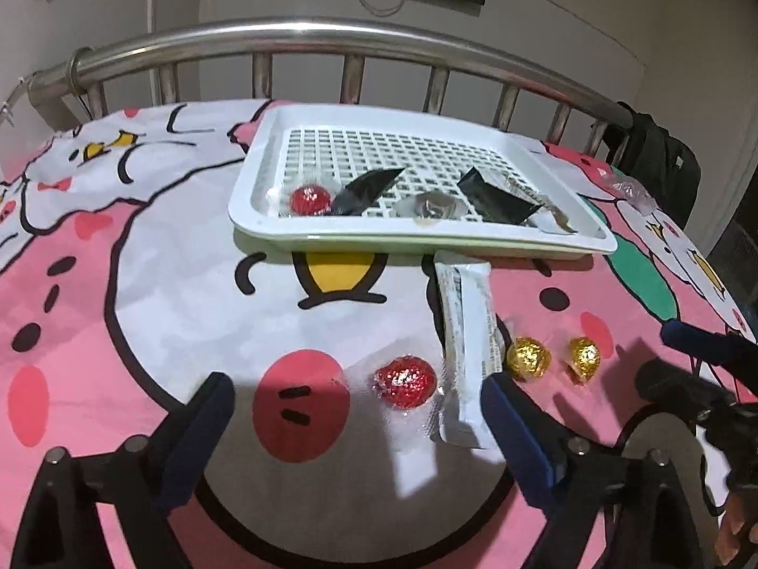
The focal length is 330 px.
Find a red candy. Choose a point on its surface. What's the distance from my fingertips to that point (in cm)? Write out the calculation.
Where the fingertips would meet: pixel (355, 370), depth ≈ 13.1 cm
Red candy: pixel (404, 382), depth ≈ 13.7 cm
Ahead = object depth − fingertip depth = 13.7 − 13.1 = 0.6 cm
Right of the fingertips ≈ 2.1 cm
Down from the fingertips ≈ 0.8 cm
Straight-line distance = √(ahead² + right² + down²) = √(0.6² + 2.1² + 0.8²) = 2.3 cm
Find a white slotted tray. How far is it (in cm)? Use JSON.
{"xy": [342, 142], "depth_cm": 32.7}
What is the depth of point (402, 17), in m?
1.095
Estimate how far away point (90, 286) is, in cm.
15.9
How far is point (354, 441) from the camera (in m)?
0.133
